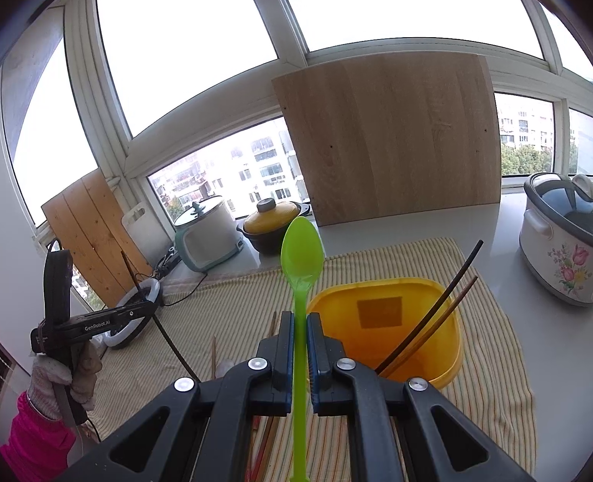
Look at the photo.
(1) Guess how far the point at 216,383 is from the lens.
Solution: The point at 216,383 sits 2.7 inches from the camera.
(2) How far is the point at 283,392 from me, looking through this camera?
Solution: The depth of the point at 283,392 is 2.6 inches.
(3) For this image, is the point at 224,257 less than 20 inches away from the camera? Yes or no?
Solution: no
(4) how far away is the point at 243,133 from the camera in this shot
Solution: The range from the camera to the point at 243,133 is 25.1 inches.
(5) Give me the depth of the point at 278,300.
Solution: The photo places the point at 278,300 at a depth of 17.5 inches.
